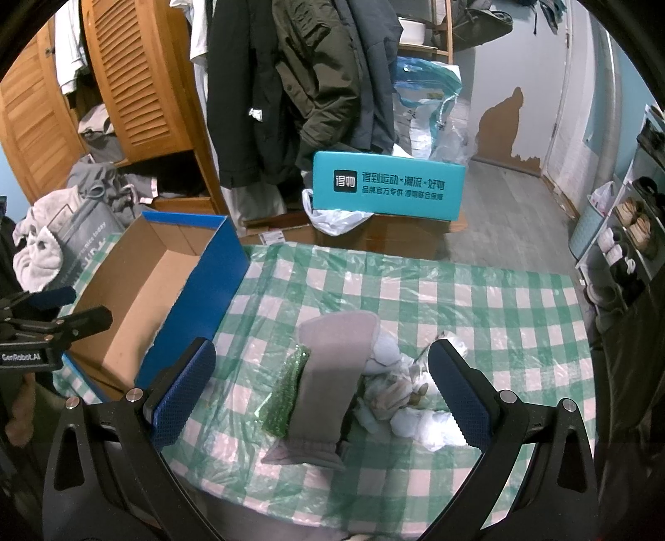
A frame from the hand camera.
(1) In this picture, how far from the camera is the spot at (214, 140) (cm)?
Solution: 57.7 cm
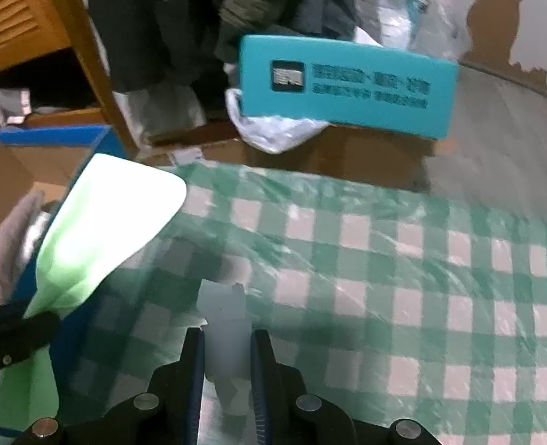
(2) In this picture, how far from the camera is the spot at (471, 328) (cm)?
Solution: 27.4 cm
